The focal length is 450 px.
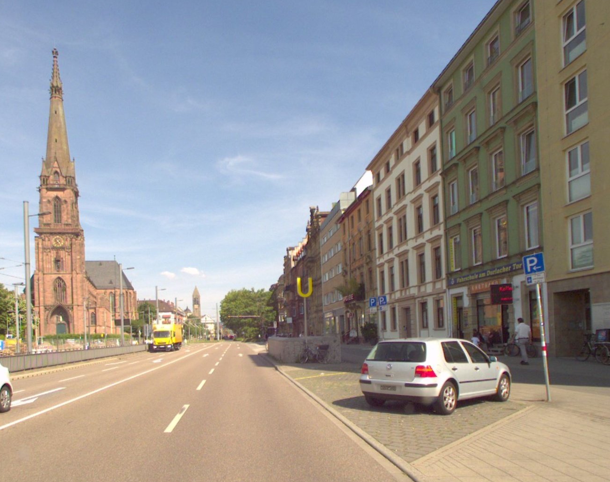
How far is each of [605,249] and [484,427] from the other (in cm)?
1431

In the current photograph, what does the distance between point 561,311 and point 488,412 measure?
1448 centimetres

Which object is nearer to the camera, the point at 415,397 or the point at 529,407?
the point at 415,397

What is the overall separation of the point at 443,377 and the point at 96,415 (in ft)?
21.6

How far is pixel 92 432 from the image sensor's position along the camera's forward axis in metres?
6.30

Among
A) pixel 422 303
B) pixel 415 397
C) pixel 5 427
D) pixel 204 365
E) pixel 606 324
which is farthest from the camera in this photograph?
pixel 422 303

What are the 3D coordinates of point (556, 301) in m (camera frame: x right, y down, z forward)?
(10.50, 2.73, 21.28)

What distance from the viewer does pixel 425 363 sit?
849 cm

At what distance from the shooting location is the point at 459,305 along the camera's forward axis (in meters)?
29.9

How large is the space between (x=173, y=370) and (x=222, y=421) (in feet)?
44.4

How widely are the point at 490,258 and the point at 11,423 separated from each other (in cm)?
2460

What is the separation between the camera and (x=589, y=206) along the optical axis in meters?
19.7

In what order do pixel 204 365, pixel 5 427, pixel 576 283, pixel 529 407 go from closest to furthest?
pixel 5 427 < pixel 529 407 < pixel 576 283 < pixel 204 365

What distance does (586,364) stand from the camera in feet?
56.4

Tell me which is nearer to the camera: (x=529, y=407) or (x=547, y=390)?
(x=529, y=407)

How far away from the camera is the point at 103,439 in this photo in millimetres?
5912

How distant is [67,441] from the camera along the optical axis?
572 cm

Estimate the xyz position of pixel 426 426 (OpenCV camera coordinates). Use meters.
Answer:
(1.91, 2.91, 7.20)

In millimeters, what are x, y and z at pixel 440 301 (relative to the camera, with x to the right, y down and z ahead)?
(8950, 4235, 32685)

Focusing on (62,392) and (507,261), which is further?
(507,261)

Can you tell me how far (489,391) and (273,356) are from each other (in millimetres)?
20408

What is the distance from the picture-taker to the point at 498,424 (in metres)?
7.40

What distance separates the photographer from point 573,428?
23.5 ft
